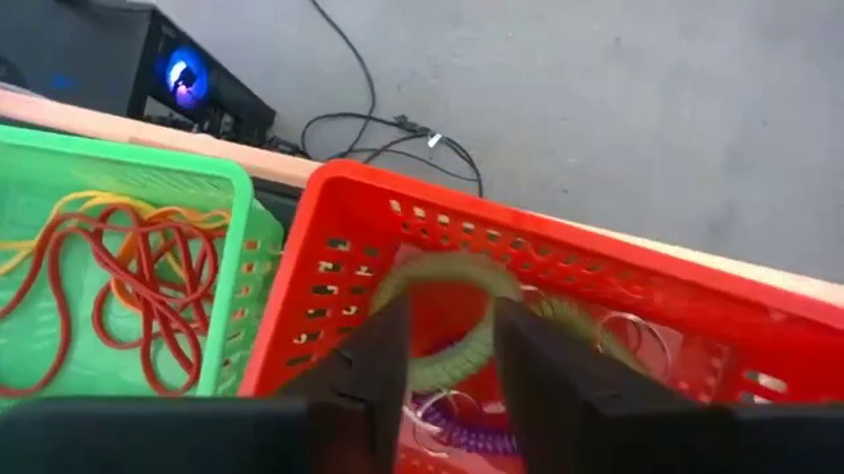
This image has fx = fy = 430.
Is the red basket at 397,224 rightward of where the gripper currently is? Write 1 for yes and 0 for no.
0
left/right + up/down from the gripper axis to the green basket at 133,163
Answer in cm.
The sideways and vertical offset from the gripper's axis to the green basket at 133,163 is 8.8 cm left and 3.5 cm up.
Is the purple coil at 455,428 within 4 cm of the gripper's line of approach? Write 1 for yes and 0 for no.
0
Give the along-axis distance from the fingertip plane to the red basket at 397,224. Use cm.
3.1 cm from the fingertips.
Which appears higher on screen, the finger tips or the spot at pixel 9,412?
In the image, the finger tips appear higher than the spot at pixel 9,412.
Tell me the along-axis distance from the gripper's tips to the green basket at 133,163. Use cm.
Close to 1.9 cm.
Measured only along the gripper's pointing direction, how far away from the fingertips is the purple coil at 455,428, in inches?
Looks like 0.7 in.
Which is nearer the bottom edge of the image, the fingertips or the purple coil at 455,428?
The purple coil at 455,428 is closer to the bottom edge than the fingertips.
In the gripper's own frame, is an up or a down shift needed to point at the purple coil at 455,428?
In the end effector's frame, the vertical direction toward the purple coil at 455,428 is down.
